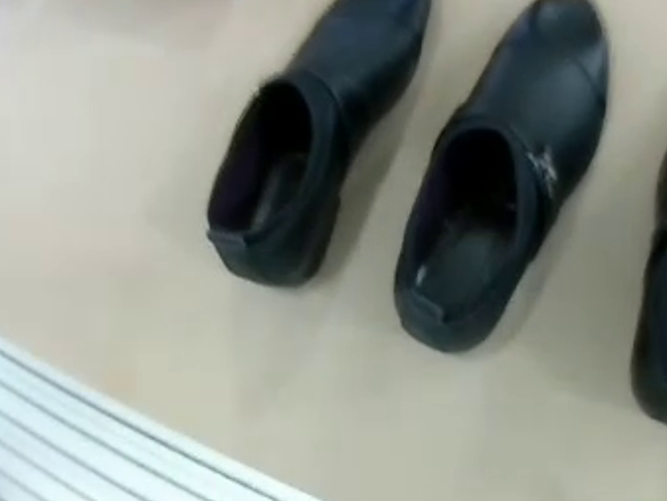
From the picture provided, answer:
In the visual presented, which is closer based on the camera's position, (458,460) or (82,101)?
(458,460)

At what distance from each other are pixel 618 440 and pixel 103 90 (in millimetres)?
502

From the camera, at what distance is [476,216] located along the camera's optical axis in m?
0.442

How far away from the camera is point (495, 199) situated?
1.442 feet

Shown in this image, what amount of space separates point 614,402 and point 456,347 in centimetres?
11.8

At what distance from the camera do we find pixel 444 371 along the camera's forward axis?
469 mm

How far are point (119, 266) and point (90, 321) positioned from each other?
0.167ft

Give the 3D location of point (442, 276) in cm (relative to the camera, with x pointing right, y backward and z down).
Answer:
(6.6, -43.8, 1.5)

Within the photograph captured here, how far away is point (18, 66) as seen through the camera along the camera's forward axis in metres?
0.651

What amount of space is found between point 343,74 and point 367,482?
0.889ft

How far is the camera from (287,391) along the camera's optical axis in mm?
498

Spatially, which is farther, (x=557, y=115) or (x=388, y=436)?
(x=388, y=436)

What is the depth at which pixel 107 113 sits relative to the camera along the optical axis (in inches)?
23.66

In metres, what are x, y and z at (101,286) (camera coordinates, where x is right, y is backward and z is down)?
(-0.188, -0.564, 0.026)

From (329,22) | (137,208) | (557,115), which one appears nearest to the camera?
(557,115)

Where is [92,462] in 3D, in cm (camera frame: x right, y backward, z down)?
(-25.1, -68.9, 20.9)

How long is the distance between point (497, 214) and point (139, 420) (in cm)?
42.3

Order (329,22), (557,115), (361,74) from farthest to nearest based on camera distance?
1. (329,22)
2. (361,74)
3. (557,115)

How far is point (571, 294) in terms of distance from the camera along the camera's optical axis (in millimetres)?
456

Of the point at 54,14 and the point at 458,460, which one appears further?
the point at 54,14

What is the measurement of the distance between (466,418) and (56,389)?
0.466 meters

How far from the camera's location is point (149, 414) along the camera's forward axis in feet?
1.730

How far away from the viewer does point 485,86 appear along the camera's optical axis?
0.451 m
